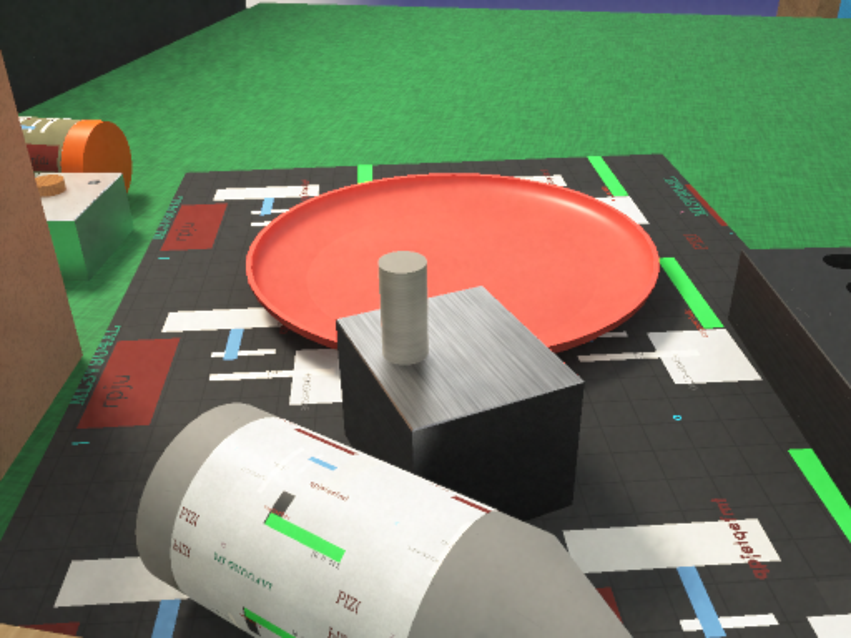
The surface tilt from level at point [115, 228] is 90°.
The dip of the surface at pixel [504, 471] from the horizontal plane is 90°.
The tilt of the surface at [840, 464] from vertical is 0°.
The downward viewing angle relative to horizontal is 31°.
